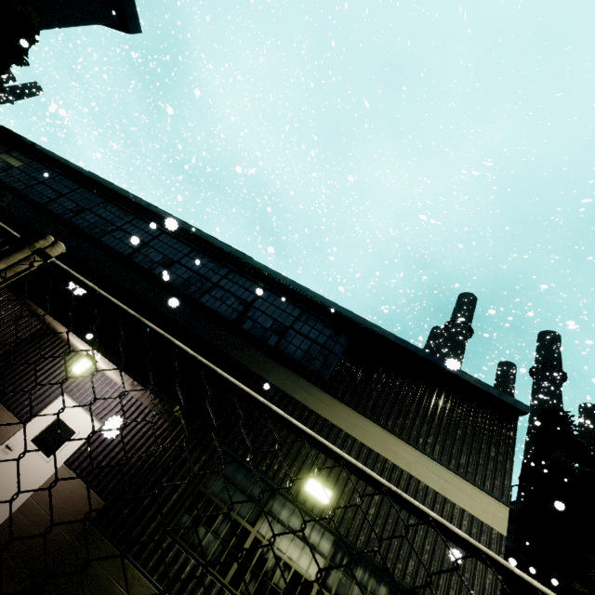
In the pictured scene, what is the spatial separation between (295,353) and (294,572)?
385cm

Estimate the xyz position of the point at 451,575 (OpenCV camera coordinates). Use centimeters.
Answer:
(246, 444, 476)

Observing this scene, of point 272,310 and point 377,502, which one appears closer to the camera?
point 377,502

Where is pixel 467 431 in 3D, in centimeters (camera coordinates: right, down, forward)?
(356, 282, 624)

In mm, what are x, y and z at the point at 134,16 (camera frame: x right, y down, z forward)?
(-7948, -13700, 14492)

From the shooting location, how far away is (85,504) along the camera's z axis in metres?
6.39

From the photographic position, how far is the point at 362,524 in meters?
5.05

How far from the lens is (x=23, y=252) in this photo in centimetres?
141

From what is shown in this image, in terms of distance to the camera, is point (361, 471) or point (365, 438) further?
point (365, 438)

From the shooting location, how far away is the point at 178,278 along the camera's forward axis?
8211mm

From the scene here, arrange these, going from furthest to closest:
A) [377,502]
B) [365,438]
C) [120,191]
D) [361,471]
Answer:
[120,191]
[365,438]
[377,502]
[361,471]

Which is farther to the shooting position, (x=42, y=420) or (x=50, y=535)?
(x=42, y=420)

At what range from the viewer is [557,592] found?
36.1ft

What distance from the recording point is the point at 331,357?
282 inches

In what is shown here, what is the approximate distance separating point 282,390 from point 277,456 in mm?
1255

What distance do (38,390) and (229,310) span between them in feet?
17.6

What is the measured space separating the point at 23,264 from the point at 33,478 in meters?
8.15

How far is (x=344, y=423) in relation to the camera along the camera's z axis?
608 cm

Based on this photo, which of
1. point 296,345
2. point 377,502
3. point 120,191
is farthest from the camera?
point 120,191

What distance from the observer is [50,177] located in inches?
414

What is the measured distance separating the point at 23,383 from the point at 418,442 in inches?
387

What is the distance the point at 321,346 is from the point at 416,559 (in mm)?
4167

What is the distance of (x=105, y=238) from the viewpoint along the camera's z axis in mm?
8891
